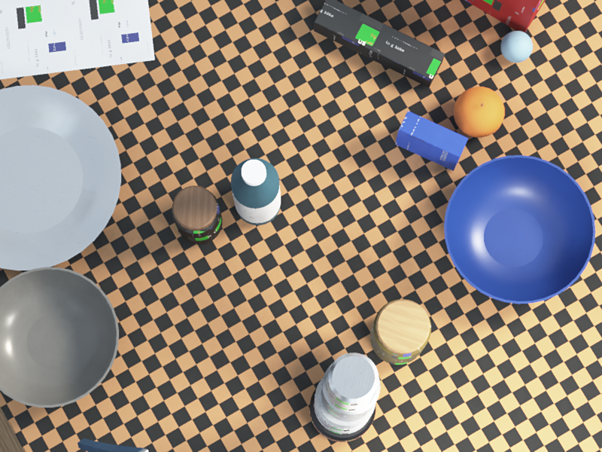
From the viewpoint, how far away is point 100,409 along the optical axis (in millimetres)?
2024

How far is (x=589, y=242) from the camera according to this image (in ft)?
6.592

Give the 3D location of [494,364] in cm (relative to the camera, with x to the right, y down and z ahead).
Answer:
(25.3, 18.2, 203.5)

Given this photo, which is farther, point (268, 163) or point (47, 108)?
point (47, 108)

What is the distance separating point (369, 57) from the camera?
2111 mm

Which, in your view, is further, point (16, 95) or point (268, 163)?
point (16, 95)

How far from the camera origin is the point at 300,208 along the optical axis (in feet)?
6.808

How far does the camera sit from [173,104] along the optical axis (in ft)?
6.898

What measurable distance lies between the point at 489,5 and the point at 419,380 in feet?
1.676

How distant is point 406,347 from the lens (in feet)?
6.297

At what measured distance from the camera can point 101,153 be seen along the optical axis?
207.5 cm

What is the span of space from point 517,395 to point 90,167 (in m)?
0.639

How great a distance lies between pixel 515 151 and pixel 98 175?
559 mm

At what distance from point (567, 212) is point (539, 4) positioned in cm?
27.5

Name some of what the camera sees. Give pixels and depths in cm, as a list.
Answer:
- bowl (519,229): 206.5 cm
- box (430,140): 201.1 cm

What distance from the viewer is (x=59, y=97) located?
2.084 m

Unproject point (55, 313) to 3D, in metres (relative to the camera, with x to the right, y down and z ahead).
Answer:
(-0.323, 0.115, 2.044)
